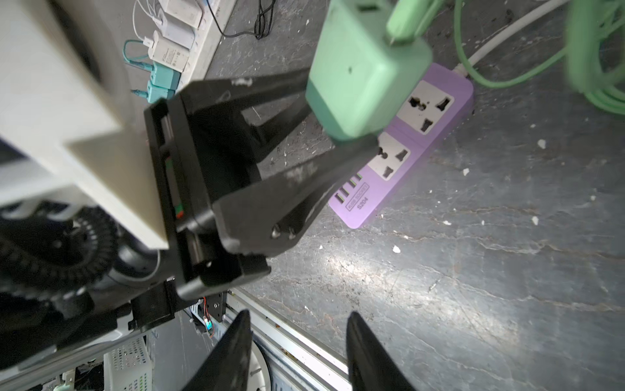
Assuming the purple power strip located at (x=354, y=202) and the green adapter located at (x=372, y=61) were identical in real size, which would cover more pixels, the purple power strip located at (x=354, y=202) or the green adapter located at (x=372, y=61)?
=> The green adapter.
In a sideways sweep starting at the far right edge of the camera view, does the gripper line up with the purple power strip located at (x=354, y=202) after or before its current spot?
=> Before.
If this image loads line by line from the top down, which of the purple power strip located at (x=354, y=202) or the green adapter located at (x=372, y=61) appears on screen first?
=> The green adapter.
